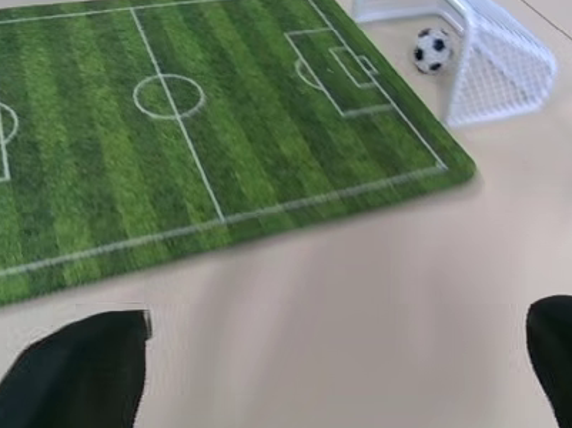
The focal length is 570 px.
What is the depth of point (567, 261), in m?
0.231
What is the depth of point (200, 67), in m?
0.292
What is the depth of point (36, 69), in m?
0.278
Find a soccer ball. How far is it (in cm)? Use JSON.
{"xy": [432, 53], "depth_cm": 31.0}
